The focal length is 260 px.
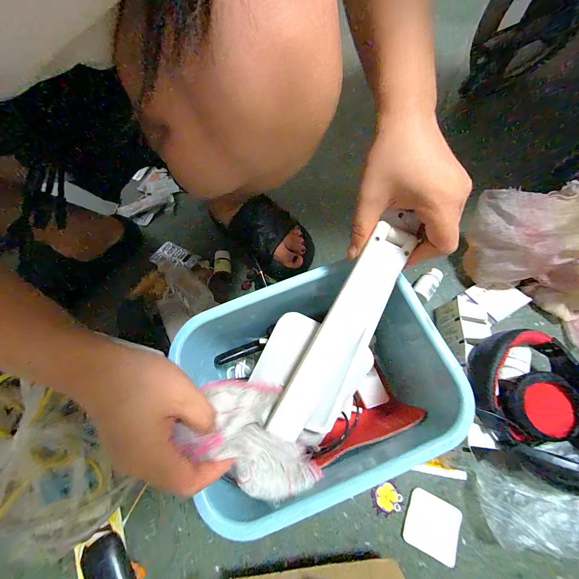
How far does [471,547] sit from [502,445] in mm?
135

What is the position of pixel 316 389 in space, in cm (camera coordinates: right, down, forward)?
(3.1, 11.4, 29.9)

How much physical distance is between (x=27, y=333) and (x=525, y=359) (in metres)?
0.617

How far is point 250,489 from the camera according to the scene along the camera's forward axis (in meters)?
0.220

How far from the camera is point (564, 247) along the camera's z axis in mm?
364

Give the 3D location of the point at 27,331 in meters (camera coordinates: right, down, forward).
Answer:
(-0.257, 0.041, 0.258)

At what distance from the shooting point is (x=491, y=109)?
0.543 m

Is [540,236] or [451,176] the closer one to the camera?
[451,176]

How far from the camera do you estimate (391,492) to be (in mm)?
351

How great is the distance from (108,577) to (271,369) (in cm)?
32.3

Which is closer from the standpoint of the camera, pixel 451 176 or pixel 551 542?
pixel 451 176

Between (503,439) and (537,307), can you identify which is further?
(537,307)

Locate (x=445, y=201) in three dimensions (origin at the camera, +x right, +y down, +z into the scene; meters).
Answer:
(0.113, -0.064, 0.190)

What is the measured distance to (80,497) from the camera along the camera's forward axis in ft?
0.909

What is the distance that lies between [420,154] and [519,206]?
13.57 inches

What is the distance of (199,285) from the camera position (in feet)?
1.605

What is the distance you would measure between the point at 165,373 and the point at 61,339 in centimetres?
18.5

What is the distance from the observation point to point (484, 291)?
45.1cm

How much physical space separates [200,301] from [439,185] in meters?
0.410

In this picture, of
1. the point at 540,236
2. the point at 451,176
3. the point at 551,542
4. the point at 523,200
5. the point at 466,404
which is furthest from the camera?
the point at 523,200

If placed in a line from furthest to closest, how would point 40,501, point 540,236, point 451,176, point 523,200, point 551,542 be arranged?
point 523,200
point 540,236
point 551,542
point 40,501
point 451,176

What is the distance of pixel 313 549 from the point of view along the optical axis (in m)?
0.331

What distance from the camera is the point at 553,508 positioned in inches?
12.97
